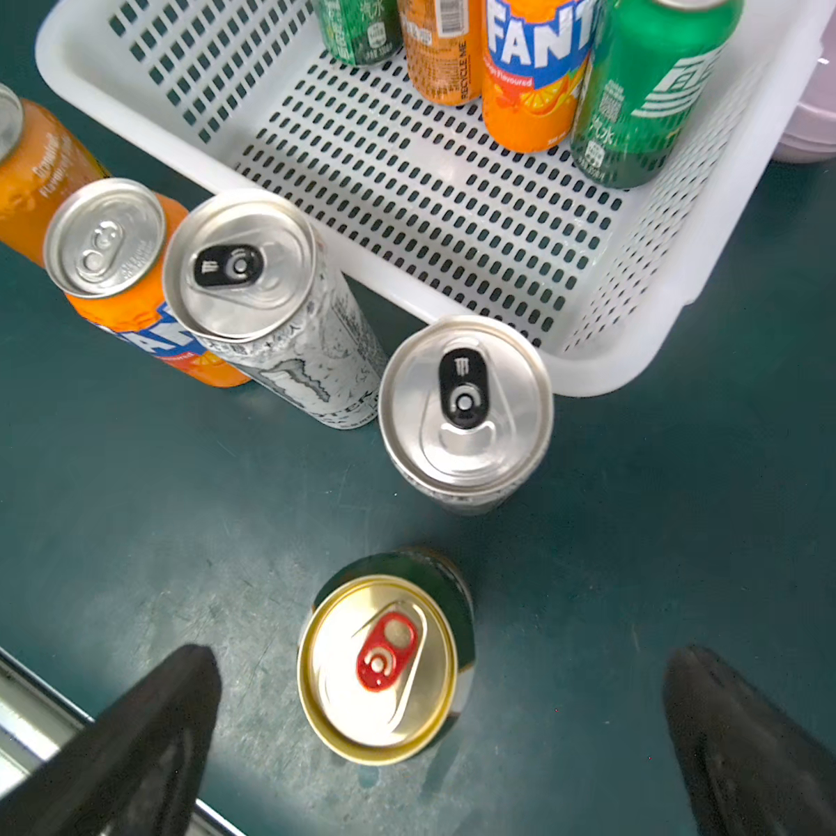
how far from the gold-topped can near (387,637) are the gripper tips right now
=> approx. 2.7 inches
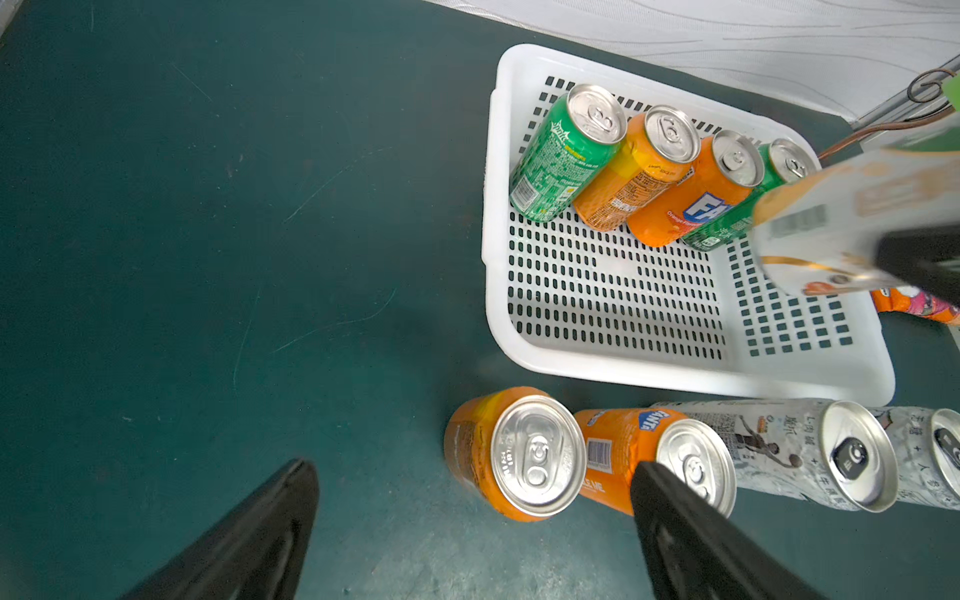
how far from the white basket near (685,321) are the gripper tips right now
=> approx. 13.8 inches
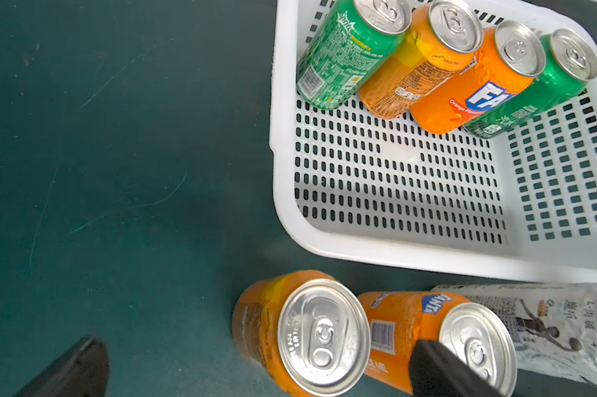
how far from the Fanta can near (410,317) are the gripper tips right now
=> approx. 6.1 inches
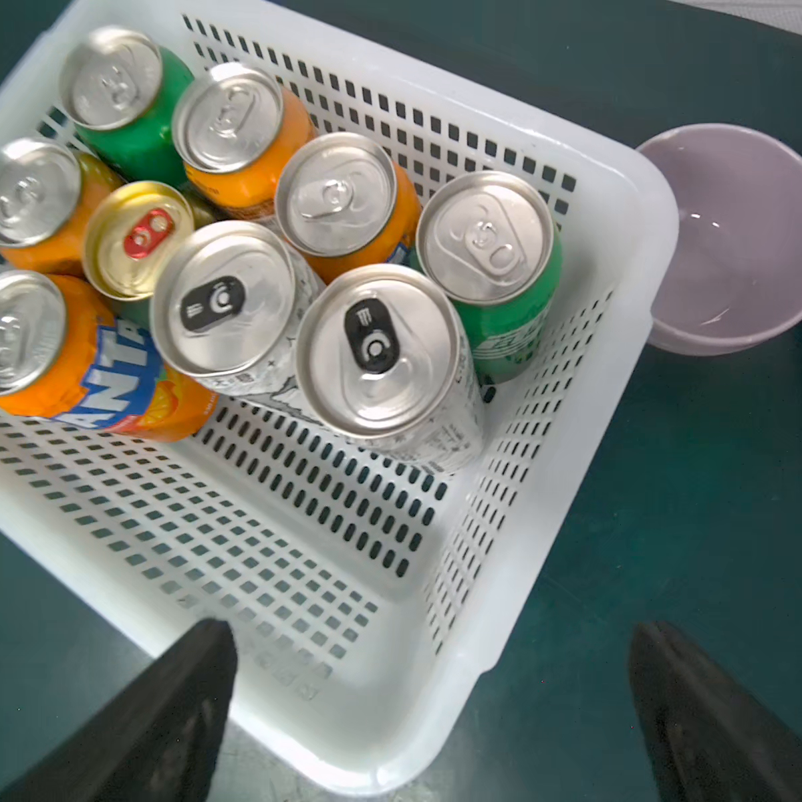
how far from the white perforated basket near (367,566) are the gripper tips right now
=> approx. 7.3 inches
